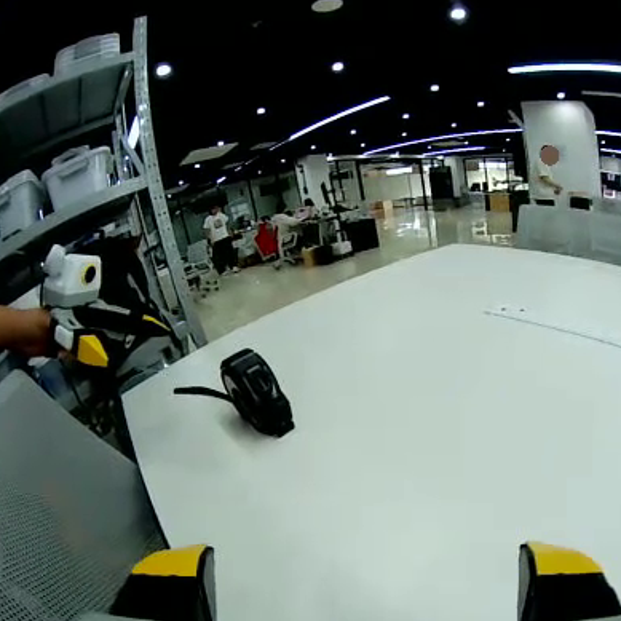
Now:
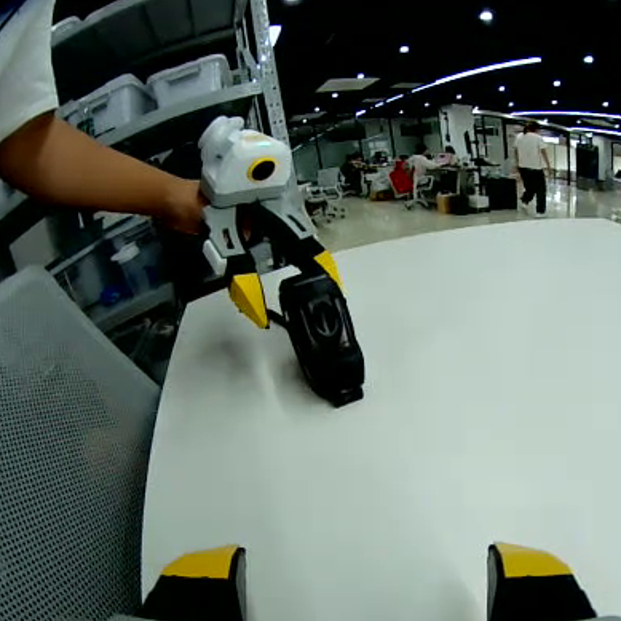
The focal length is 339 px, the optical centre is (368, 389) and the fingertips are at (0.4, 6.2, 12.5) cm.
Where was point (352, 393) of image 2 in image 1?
[287, 425]
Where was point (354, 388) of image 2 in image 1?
[288, 421]
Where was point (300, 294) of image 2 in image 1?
[238, 368]
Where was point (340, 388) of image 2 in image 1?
[280, 423]
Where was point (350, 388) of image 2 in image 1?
[286, 421]
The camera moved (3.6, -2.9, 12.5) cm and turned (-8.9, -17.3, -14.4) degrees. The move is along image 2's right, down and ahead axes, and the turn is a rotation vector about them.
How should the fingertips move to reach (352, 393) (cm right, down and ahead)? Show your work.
Same point in image 1: (287, 425)
Lens distortion: small
Corrected for the turn = (287, 425) rotated by (8.9, 17.3, 14.4) degrees = (390, 364)
Shift in x = 390 - 352 = 38 px
Pixels from centre = 390 - 368 = 22 px
Depth = (focal length * move right - pixels from centre * move ahead) / shift = (339 * 3.6 - 22 * 12.5) / 38 = (1220.4 - 275) / 38 = 945.4 / 38 = 24.9 cm
Right of the camera = (x - centre x) * depth / focal length = (352 - 368) * 24.9 / 339 = -1.2 cm
Down from the camera = (y - centre y) * depth / focal length = (393 - 389) * 24.9 / 339 = 0.3 cm
From the fingertips = (right, down, depth) - fingertips = (-1.2, 0.3, 24.9) - (0.4, 6.2, 12.5) = (-1.6, -5.9, 12.4) cm
Between the fingers? no
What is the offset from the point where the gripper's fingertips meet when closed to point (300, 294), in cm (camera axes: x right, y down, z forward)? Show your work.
Same point in image 1: (238, 368)
Lens distortion: too large to triangulate
Estimated depth: about 23.1 cm
Right of the camera: about -4.8 cm
Down from the camera: about -6.8 cm
From the fingertips = (right, down, depth) - fingertips = (-4.8, -6.8, 23.1) - (0.4, 6.2, 12.5) = (-5.2, -13.0, 10.6) cm
Between the fingers? no
